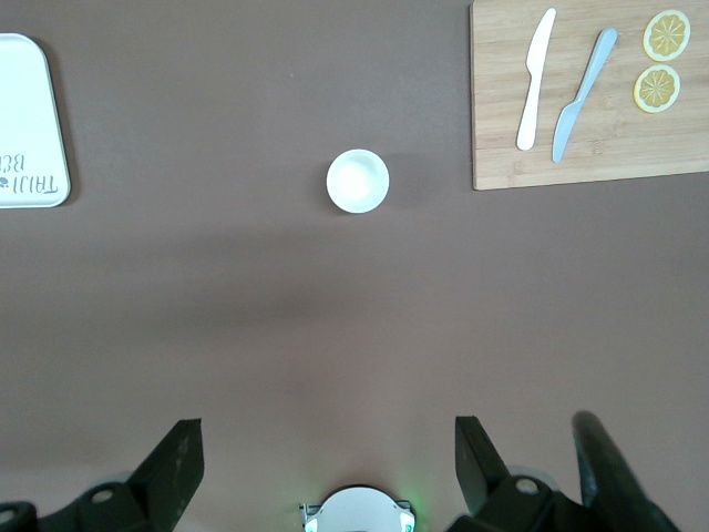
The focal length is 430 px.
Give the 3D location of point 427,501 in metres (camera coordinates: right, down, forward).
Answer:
(0.120, 0.402, 0.732)

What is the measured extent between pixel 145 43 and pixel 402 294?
48.8 cm

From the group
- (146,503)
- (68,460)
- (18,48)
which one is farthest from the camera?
(68,460)

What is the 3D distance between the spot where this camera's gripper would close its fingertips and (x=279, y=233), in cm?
47.9

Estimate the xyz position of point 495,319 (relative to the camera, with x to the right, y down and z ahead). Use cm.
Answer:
(21.1, 7.9, 65.3)

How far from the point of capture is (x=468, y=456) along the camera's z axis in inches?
5.15

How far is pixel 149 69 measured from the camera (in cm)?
56.5

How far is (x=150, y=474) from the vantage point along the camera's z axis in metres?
0.11

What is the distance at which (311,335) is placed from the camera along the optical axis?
25.86 inches

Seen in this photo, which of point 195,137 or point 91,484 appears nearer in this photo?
point 195,137

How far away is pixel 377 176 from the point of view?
1.799 feet

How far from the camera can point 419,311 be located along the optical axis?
64.9 centimetres

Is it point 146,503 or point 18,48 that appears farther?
point 18,48

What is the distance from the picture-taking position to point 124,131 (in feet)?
1.92

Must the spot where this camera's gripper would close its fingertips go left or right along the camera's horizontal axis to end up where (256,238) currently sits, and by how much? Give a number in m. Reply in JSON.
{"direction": "left", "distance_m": 0.135}

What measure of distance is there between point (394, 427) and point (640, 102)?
0.59 meters

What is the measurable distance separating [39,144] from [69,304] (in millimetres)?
232

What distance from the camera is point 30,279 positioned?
2.075 ft

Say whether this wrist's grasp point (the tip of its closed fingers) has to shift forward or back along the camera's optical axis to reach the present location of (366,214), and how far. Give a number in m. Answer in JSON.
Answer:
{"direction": "forward", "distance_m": 0.449}

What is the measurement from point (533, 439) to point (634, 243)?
0.35 metres

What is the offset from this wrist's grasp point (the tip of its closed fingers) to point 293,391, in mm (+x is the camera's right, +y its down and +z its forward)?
(-91, 137, 516)

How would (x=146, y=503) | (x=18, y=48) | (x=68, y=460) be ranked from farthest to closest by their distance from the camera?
(x=68, y=460) > (x=18, y=48) > (x=146, y=503)

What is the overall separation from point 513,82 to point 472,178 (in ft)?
0.44

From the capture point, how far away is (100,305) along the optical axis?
643 millimetres

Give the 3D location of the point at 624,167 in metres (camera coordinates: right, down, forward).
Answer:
(0.373, -0.139, 0.593)

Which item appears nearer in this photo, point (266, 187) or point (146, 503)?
point (146, 503)

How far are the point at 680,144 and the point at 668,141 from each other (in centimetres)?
1.9
